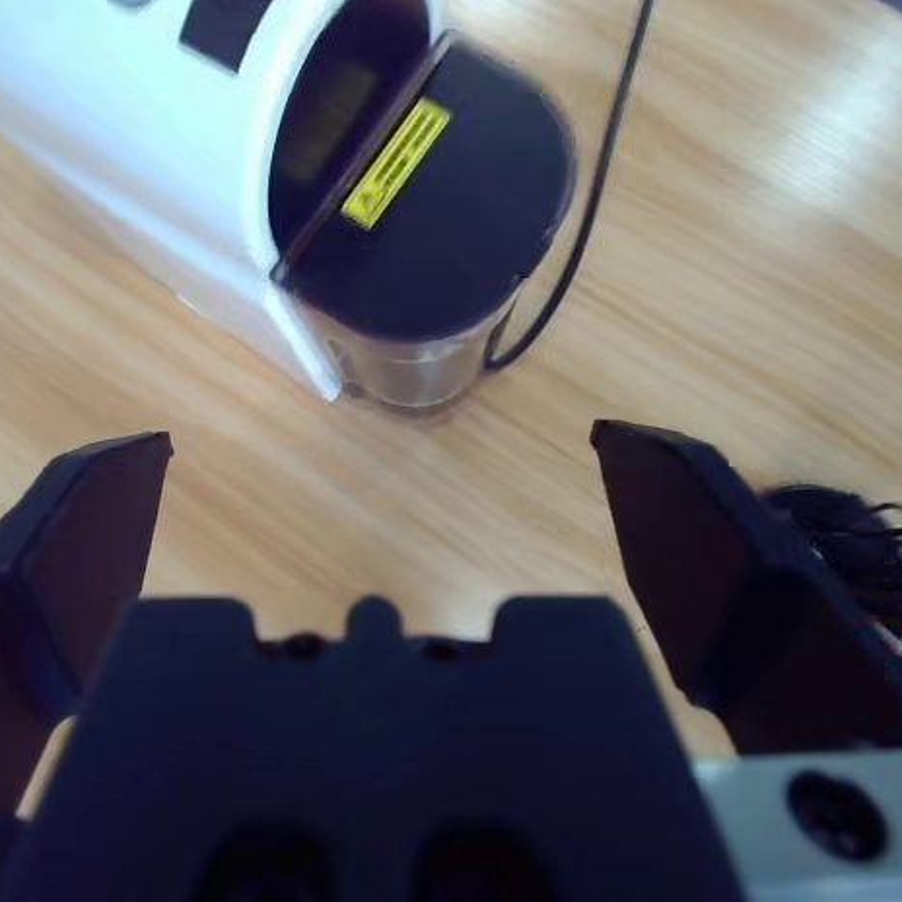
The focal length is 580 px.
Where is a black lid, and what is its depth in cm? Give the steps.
Location: (415, 271)
Edge pixels: (364, 333), (539, 93)
Apparent size = √((539 − 364)² + (333 − 93)²) = 297 px
Real size ≈ 10.0 cm
Depth = focal length × real size ÷ apparent size = 580 × 10.0 ÷ 297 = 19.5 cm
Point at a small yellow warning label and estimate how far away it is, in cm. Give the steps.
Location: (426, 119)
Edge pixels: (355, 220), (439, 105)
Apparent size = √((439 − 355)² + (220 − 105)²) = 142 px
Real size ≈ 4.8 cm
Depth = focal length × real size ÷ apparent size = 580 × 4.8 ÷ 142 = 19.6 cm
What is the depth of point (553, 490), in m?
0.344
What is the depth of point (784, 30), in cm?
36.6
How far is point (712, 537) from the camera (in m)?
0.085
